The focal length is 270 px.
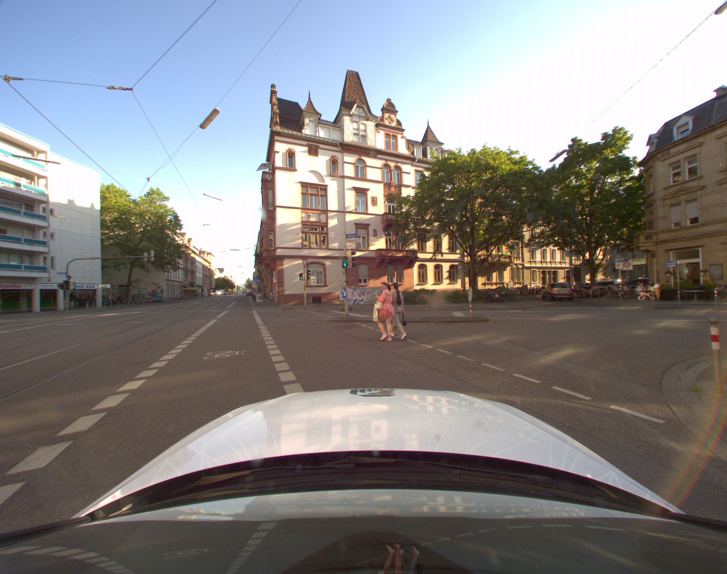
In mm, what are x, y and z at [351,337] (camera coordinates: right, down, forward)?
(-547, 1613, 8522)

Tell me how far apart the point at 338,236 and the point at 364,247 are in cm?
336

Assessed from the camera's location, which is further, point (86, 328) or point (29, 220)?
point (29, 220)

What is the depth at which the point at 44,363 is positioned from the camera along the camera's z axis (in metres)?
6.31

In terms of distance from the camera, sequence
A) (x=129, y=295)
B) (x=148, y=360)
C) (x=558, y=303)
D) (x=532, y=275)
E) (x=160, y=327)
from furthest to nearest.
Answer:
(x=129, y=295), (x=532, y=275), (x=558, y=303), (x=160, y=327), (x=148, y=360)

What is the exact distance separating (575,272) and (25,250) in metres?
72.4

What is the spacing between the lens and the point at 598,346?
6778mm

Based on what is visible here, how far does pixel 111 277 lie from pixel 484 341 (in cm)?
6464

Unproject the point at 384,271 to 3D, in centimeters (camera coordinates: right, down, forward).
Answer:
(182, -156, 3107)

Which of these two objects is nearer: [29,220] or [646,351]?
[646,351]

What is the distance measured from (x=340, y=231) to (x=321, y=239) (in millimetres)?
2274

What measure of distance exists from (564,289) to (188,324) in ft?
91.0

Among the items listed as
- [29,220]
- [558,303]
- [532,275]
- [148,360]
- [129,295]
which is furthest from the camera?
[129,295]

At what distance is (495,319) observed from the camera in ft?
39.0

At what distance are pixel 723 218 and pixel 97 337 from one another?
123 feet

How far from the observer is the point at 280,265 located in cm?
2662

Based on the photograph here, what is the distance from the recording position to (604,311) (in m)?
14.8

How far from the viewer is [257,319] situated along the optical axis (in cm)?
1429

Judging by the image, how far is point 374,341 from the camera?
7.94 m

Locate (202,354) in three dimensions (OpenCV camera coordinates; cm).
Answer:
(-400, 164, 656)

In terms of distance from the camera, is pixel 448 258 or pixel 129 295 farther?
pixel 129 295

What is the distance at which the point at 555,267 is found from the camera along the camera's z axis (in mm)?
43678

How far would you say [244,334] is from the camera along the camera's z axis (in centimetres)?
937
